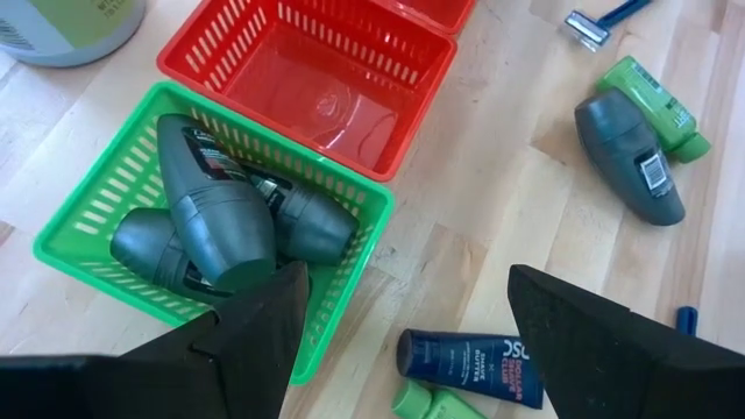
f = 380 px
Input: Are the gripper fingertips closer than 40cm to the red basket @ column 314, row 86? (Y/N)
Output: Y
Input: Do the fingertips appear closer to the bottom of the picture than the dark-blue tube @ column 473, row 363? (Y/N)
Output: N
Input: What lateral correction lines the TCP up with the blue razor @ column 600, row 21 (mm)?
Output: 188mm to the right
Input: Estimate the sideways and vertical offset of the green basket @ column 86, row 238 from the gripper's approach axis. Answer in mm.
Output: 169mm to the left and 27mm down
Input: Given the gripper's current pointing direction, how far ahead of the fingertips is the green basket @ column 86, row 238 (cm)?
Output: around 9.0cm
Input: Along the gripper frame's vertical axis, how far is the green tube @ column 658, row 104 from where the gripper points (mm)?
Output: 36mm up
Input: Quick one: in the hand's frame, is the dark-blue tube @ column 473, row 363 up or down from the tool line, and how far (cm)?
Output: 11.1cm down
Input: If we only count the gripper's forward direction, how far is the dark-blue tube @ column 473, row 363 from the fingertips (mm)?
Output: around 89mm
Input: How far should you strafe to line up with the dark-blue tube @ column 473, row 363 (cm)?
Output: 5.0cm to the right
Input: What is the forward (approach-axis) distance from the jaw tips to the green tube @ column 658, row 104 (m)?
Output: around 0.209m
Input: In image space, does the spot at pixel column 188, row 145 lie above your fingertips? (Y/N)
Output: Y
